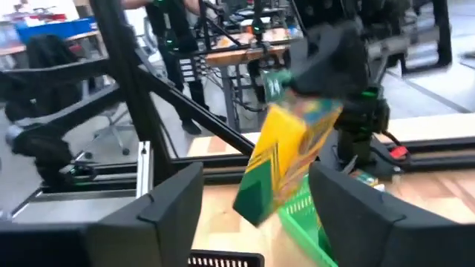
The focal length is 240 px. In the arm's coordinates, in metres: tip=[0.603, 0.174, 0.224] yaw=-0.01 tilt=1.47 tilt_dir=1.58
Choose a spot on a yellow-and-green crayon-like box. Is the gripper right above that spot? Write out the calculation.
Yellow-and-green crayon-like box: at (285, 148)
Spot straight below the gripper: below the image
Offset right in the image ~ 0.018 m
Offset up in the image ~ 0.050 m
Image right, in the arm's axes = (cos(yaw), sin(yaw)) = (cos(-0.01), sin(-0.01)) = (1.000, -0.010)
Image up, in the arm's axes = (-sin(yaw), cos(yaw)) = (0.010, 1.000)
Move = offset right * image right + offset up * image up = 0.018 * (1.000, -0.010) + 0.050 * (0.010, 1.000) = (0.018, 0.050) m
Target = tip + move = (0.603, 0.174) + (0.018, 0.050) = (0.621, 0.224) m
Length of the move = sqrt(0.018**2 + 0.050**2) = 0.053 m
Lined up (within 0.02 m)? 0.053 >= 0.02, so no
